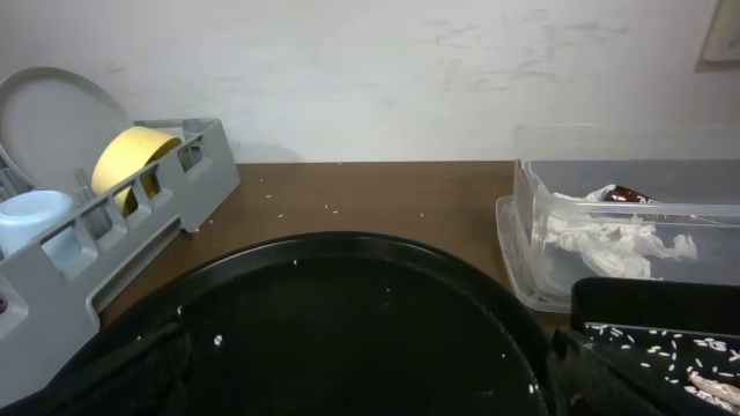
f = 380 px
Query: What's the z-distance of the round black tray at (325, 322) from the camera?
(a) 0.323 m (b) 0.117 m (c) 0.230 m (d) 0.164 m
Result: (a) 0.323 m
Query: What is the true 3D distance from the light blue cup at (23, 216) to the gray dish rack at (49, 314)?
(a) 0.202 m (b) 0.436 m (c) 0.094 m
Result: (c) 0.094 m
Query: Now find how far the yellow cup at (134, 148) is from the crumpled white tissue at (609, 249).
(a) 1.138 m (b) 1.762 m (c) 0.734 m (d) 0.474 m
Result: (d) 0.474 m
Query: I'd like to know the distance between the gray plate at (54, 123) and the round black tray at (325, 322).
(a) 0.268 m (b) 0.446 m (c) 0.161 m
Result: (b) 0.446 m
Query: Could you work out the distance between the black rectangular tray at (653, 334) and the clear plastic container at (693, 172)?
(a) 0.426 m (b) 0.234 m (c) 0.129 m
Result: (b) 0.234 m
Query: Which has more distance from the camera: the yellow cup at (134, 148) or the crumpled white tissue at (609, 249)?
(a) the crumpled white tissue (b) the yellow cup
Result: (b) the yellow cup
